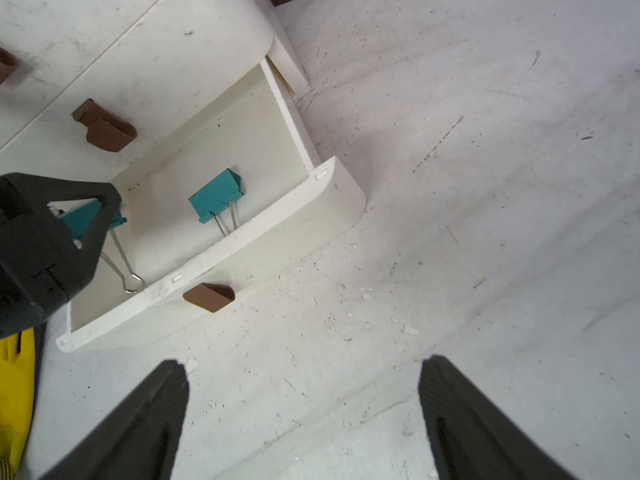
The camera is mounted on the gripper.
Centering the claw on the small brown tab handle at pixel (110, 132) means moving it 15 cm to the left and 3 cm up.
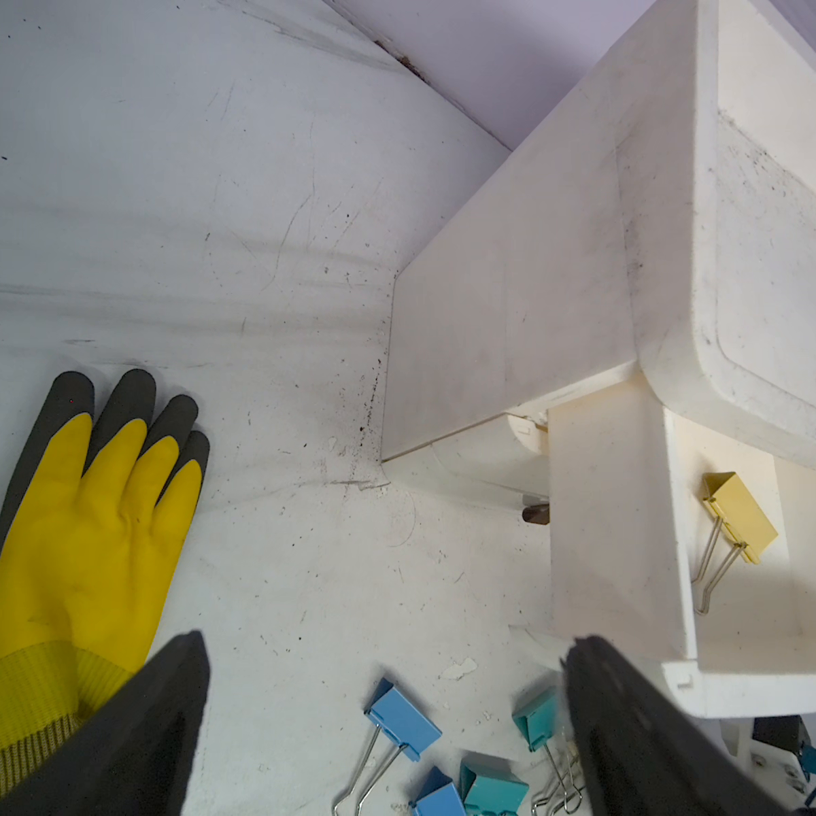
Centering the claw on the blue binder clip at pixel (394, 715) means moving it 0 cm to the left and 24 cm down.
